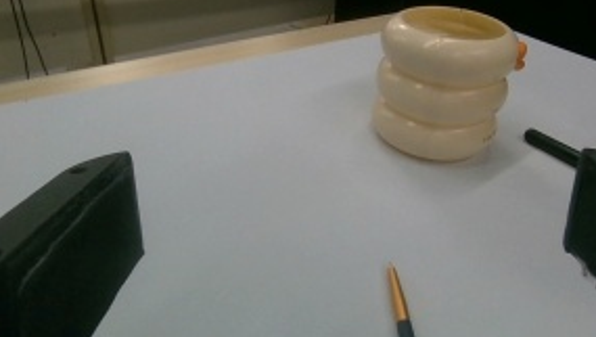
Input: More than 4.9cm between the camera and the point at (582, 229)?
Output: Yes
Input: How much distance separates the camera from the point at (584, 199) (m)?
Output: I'd estimate 0.085m.
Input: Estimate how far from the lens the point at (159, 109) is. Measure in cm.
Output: Its depth is about 40.6cm.
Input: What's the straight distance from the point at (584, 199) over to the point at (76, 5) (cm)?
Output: They're about 156.4cm apart.
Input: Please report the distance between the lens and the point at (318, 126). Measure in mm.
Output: It's roughly 394mm from the lens.
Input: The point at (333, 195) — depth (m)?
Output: Roughly 0.321m from the viewpoint.
